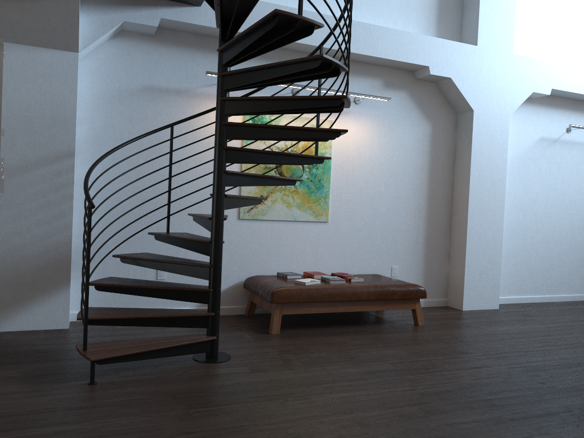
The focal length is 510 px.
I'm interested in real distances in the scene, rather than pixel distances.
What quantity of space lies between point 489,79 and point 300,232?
315 centimetres

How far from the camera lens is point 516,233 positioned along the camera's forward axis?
23.4 feet

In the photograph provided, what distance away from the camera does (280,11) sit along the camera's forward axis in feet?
10.1

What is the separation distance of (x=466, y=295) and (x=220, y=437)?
15.1 ft

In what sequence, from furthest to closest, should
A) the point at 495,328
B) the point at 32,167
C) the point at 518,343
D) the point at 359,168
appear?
the point at 359,168
the point at 495,328
the point at 518,343
the point at 32,167

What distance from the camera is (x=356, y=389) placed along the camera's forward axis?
3.45 metres

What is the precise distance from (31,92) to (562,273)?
727cm

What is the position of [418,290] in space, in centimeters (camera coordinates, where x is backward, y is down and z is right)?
(-544, 77, 136)

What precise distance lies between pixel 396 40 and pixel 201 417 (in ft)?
15.6

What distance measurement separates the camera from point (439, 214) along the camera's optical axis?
662 cm

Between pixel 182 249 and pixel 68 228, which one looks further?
pixel 182 249

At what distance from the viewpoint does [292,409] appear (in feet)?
10.0

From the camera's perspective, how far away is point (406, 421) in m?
2.97

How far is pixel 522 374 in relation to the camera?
395cm

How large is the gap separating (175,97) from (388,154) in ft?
8.74

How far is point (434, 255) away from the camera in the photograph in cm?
661

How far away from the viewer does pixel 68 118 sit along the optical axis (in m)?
4.62

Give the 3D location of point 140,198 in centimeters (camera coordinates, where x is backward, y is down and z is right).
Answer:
(-518, -21, -155)

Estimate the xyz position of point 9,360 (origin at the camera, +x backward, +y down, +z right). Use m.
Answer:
(-3.71, 1.04, -2.07)

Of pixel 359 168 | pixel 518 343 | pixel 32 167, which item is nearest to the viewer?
pixel 32 167

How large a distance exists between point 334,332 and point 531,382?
6.08ft

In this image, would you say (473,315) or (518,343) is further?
(473,315)

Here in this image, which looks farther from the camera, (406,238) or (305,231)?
(406,238)
